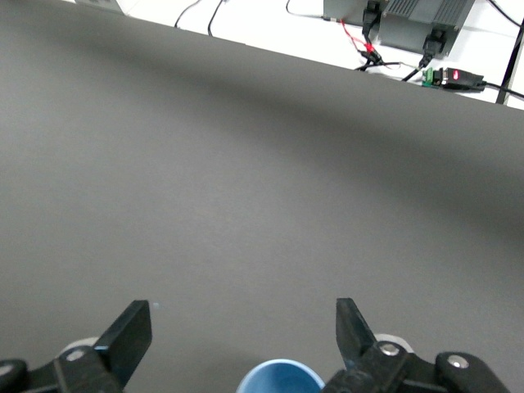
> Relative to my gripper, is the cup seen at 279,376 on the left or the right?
right
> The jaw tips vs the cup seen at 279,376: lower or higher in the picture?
Higher
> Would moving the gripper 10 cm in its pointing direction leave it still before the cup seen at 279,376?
No
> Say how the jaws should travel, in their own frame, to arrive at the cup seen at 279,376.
Right 2.2 cm, down 7.7 cm, forward 6.7 cm
